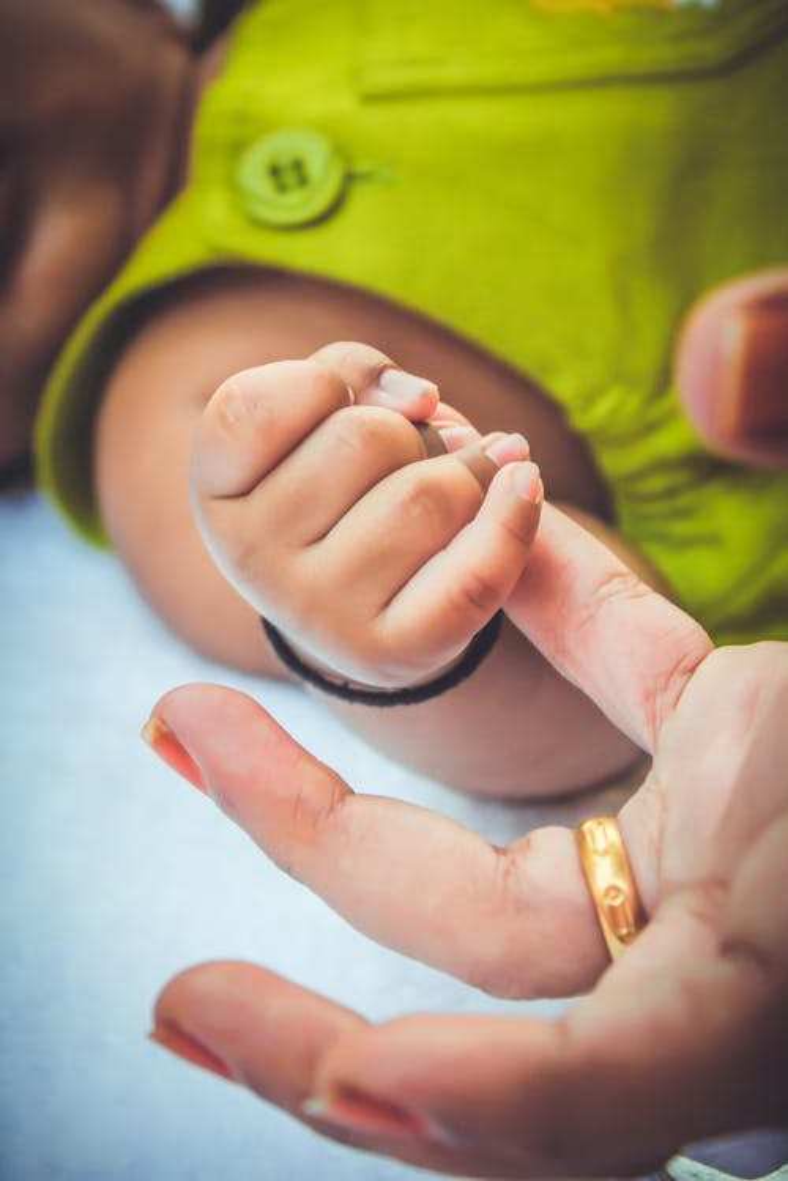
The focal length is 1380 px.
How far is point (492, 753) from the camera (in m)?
0.253
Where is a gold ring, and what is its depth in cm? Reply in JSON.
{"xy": [610, 882], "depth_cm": 19.2}
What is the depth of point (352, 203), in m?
0.266
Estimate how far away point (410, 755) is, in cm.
24.5
